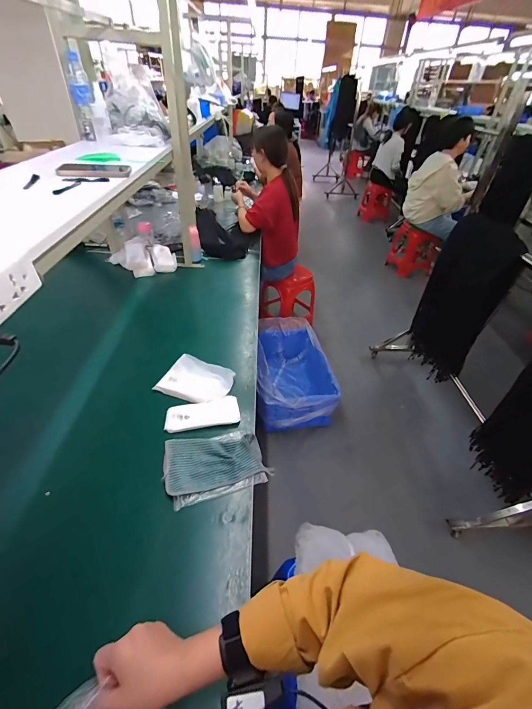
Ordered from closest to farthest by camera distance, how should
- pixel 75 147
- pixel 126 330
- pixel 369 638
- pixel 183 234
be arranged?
1. pixel 369 638
2. pixel 75 147
3. pixel 126 330
4. pixel 183 234

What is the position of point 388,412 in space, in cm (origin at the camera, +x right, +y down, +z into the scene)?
(66.4, 31.9, 170.2)

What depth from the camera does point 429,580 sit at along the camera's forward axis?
28.4 cm

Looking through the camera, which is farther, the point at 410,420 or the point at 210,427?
the point at 410,420

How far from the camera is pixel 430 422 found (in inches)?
61.78

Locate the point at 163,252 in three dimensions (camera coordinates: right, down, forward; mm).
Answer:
(-478, -476, 1473)

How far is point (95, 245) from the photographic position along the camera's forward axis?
1.58 metres

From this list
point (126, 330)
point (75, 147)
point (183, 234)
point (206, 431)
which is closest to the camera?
point (206, 431)

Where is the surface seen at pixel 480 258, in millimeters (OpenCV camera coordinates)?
(912, -408, 1335)

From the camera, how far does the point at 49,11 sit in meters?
0.94

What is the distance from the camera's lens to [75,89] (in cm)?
100.5

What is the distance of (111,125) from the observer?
1.09 m

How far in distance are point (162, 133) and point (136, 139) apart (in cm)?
9.2

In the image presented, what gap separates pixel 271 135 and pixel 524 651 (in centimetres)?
188.8

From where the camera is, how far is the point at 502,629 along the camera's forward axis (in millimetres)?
196

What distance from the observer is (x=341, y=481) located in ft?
5.36

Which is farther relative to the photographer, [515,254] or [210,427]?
[515,254]

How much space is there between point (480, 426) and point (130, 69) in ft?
6.41

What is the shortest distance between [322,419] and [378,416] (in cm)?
29.7

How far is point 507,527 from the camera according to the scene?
130.7cm

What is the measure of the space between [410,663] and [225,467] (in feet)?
1.84

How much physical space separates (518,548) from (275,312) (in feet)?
5.86

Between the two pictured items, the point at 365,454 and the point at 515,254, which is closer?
the point at 515,254
